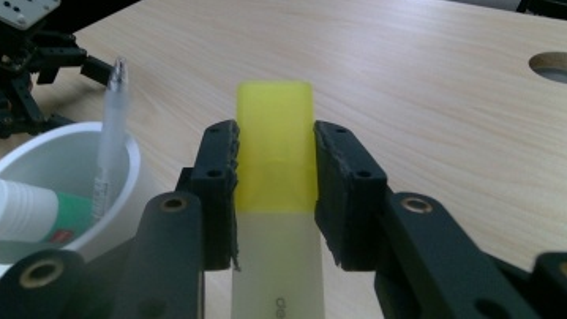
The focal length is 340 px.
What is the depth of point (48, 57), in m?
0.339
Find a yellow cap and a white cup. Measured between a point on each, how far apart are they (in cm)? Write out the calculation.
Yellow cap: at (277, 188), depth ~ 9.3 cm
White cup: at (52, 163), depth ~ 19.1 cm
Gap across the image ~ 11.6 cm
Depth gap = 19.1 - 9.3 = 9.8 cm
Straight-line distance = sqrt(gap across the image**2 + depth gap**2) = sqrt(11.6**2 + 9.8**2) = 15.2 cm
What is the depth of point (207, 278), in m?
0.210
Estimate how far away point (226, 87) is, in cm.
35.8
